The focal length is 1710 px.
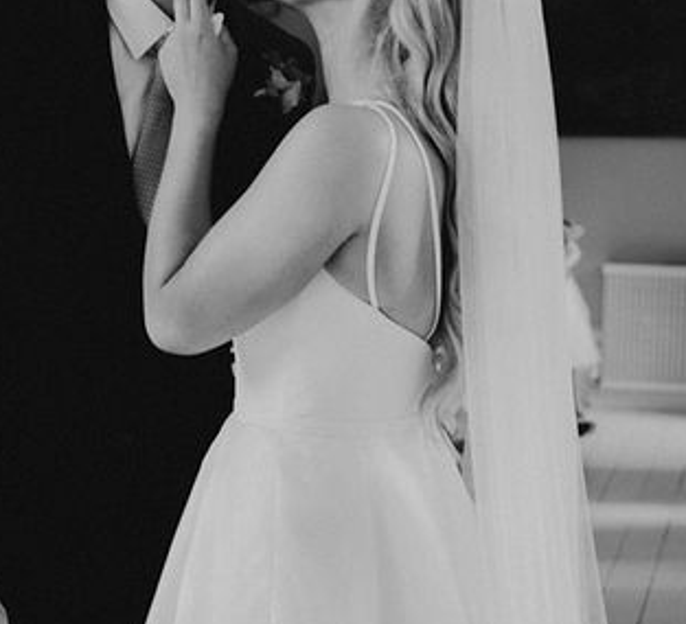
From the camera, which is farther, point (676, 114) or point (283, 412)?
point (676, 114)

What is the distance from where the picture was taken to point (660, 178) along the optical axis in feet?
28.0

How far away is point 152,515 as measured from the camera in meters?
2.09

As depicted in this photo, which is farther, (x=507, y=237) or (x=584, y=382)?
(x=584, y=382)

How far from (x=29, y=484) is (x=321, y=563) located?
0.35m

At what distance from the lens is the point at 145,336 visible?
6.65 feet

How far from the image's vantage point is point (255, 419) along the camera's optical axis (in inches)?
79.1

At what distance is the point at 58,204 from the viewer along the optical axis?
1957 millimetres

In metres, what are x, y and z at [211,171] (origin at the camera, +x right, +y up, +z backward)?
(-0.15, 0.16, -1.97)

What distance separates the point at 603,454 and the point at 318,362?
5.61 meters

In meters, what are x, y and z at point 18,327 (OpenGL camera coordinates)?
(-0.38, -0.02, -1.99)

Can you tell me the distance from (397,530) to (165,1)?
0.68 meters

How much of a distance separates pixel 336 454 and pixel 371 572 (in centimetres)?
14

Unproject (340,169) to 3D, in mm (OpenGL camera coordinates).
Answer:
(-2, 153, -1835)

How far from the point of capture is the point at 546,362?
82.0 inches

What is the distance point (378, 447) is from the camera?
2.00 metres

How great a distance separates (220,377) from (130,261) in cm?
26

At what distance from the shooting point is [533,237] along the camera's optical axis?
6.63 ft

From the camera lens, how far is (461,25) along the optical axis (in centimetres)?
195

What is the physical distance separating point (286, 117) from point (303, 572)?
1.87 ft
